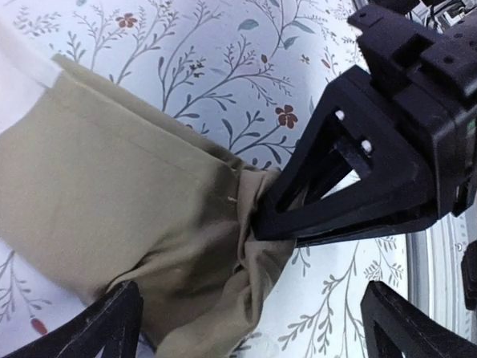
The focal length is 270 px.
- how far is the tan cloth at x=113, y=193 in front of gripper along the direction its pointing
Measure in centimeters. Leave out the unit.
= 2.9
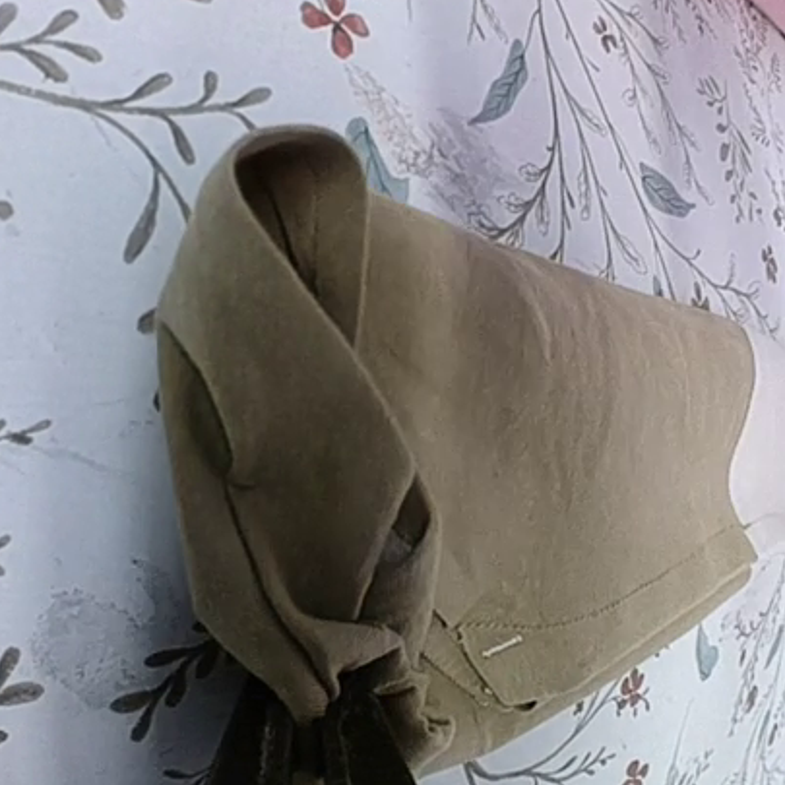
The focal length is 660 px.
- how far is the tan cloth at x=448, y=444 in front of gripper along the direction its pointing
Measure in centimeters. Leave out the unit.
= 3.4
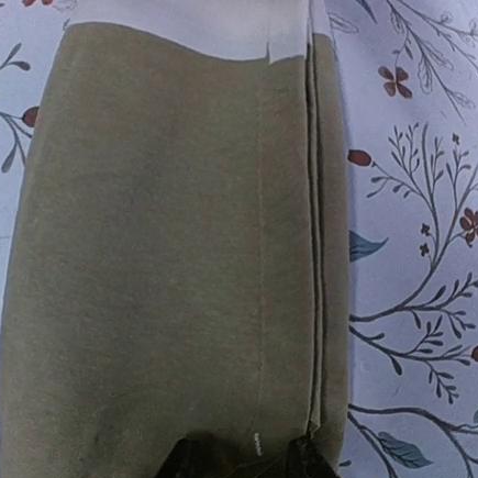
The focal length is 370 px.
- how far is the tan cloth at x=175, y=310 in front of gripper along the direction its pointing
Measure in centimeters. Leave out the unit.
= 2.1
